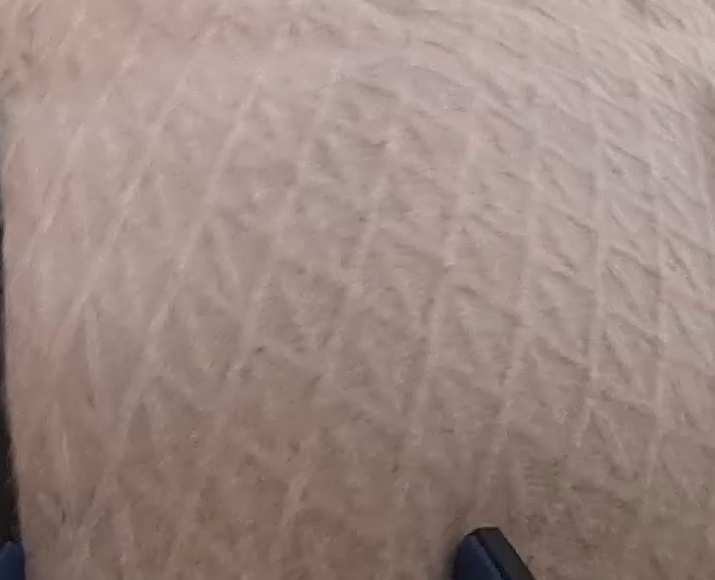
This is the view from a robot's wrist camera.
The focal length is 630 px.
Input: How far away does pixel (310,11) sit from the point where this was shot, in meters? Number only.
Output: 0.175
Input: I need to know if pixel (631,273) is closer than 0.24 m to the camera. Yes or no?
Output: Yes
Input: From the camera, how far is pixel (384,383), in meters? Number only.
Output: 0.128
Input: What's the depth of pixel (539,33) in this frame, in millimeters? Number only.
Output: 189
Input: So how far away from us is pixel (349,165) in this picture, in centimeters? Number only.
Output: 14.9
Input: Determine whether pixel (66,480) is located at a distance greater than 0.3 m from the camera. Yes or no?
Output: No
